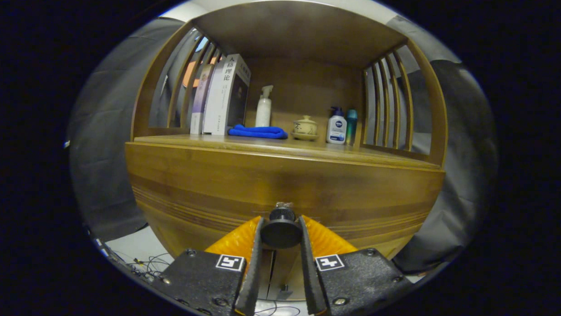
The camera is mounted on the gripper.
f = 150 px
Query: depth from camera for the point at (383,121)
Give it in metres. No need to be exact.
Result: 0.34 metres
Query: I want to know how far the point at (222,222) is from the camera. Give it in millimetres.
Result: 155 millimetres
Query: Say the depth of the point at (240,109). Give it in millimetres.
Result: 423 millimetres
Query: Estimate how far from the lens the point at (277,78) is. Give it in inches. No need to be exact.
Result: 18 inches
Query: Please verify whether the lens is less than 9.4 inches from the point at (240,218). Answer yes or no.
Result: yes
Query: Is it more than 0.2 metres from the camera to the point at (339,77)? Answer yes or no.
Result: yes
